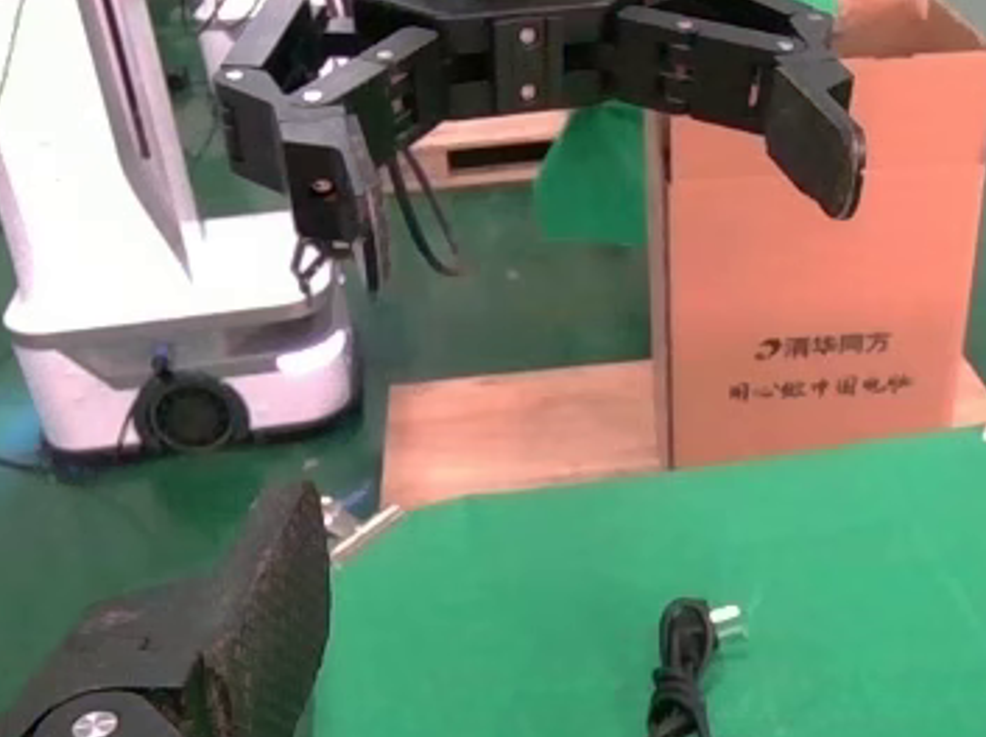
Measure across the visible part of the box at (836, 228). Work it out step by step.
Physical size ≈ 42.2 cm
Endpoints: (652, 228), (979, 228)
Size in the image = 979 − 652 = 327 px
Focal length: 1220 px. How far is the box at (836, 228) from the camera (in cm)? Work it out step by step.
Distance from the camera = focal length × physical size / size in the image = 1220 × 42.2 / 327 = 157.4 cm
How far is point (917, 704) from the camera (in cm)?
78.8
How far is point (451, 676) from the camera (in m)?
0.82
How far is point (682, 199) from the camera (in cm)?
151.2
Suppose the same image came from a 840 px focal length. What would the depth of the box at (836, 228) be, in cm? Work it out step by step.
Distance from the camera = focal length × physical size / size in the image = 840 × 42.2 / 327 = 108.4 cm
